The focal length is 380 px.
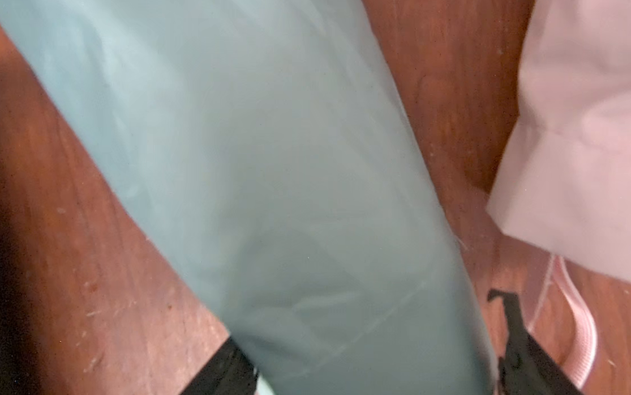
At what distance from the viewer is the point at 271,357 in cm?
8.9

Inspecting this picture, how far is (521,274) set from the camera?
11.9 cm

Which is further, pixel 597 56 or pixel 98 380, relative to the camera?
pixel 98 380

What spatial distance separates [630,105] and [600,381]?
103mm

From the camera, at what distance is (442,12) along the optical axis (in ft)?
0.33

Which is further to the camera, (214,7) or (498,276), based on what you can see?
(498,276)

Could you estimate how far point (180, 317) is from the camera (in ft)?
0.42

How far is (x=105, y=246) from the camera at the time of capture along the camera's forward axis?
0.12 meters

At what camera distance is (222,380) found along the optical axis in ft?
0.28

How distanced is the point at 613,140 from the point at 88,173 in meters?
0.13

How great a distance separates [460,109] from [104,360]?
126mm

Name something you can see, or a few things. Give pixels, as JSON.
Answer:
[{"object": "mint sleeved umbrella", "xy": [210, 66]}]

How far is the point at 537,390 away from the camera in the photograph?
7.3 cm

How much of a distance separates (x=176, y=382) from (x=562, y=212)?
0.391 feet

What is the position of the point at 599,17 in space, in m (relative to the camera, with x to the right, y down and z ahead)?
(0.061, -0.036, 0.069)

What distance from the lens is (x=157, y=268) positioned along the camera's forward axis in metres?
0.12

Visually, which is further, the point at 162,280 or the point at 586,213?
the point at 162,280

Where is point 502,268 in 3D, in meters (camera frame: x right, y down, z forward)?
(0.061, 0.022, 0.119)
